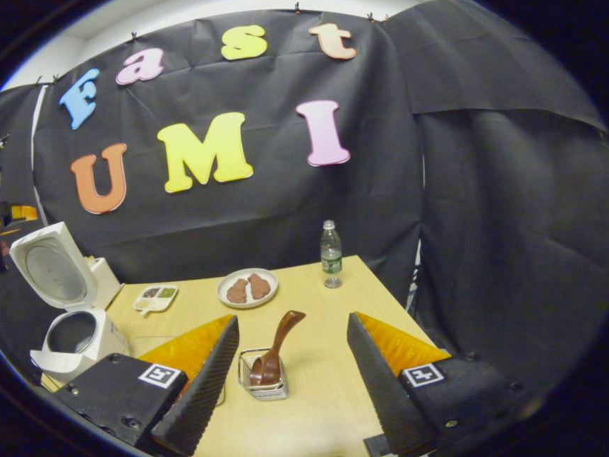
pixel (394, 109) camera depth (cm): 85
pixel (260, 91) z-depth (cm): 77
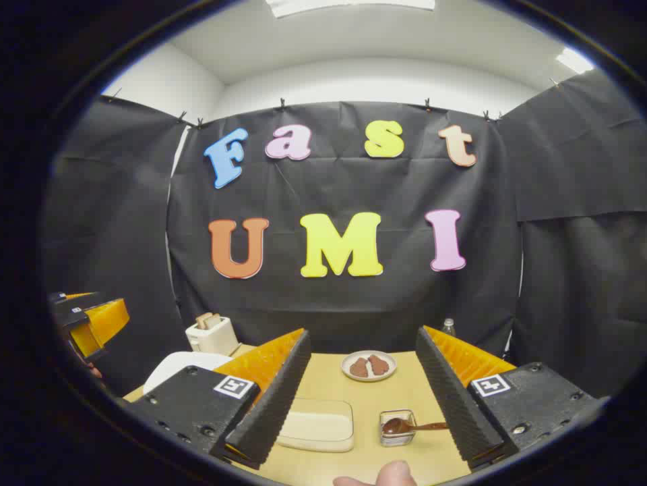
pixel (369, 225) camera depth (cm): 97
pixel (185, 318) z-depth (cm): 87
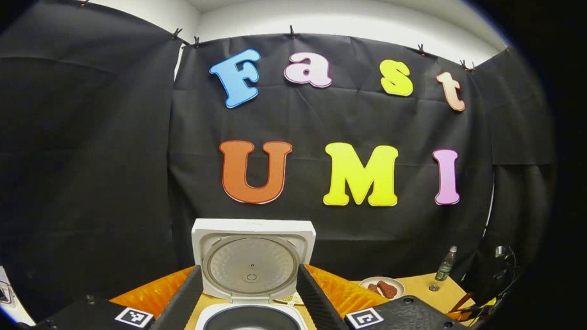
pixel (132, 208) camera depth (cm): 64
pixel (354, 195) z-depth (cm): 88
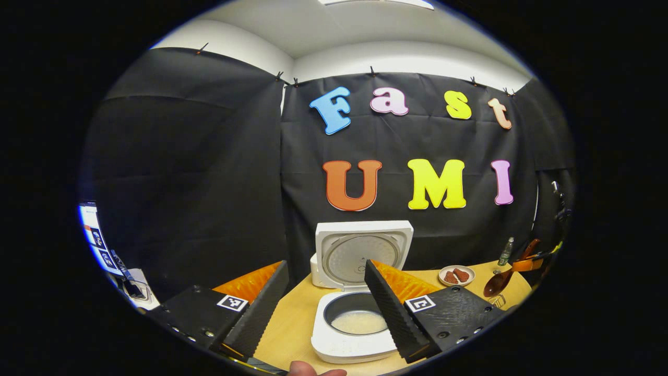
pixel (322, 264) camera depth (cm): 39
pixel (259, 258) z-depth (cm): 79
